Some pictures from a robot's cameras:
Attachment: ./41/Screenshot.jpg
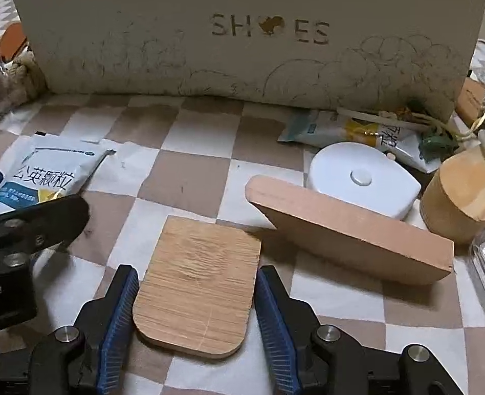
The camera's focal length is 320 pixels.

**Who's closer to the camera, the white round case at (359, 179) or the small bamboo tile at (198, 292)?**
The small bamboo tile.

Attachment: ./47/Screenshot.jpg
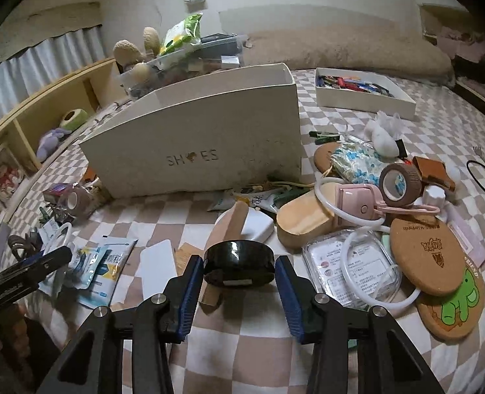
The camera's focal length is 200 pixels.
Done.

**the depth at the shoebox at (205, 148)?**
20.9 cm.

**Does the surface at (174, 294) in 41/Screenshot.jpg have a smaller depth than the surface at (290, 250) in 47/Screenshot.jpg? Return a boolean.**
True

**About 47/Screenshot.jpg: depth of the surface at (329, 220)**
16.7 cm.

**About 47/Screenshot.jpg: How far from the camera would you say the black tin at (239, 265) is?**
10.6 cm.

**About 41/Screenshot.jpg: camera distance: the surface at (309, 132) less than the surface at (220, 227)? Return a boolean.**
False

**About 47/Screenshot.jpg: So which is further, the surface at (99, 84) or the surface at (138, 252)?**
The surface at (99, 84).

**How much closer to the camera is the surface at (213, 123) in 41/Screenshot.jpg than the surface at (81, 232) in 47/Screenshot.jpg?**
5.4 cm.

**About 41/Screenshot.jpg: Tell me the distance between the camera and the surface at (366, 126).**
16.0 cm.

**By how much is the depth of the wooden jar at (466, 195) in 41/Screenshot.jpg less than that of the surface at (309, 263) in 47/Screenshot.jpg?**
3.3 cm.

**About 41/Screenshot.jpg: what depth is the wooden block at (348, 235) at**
11.2 cm.

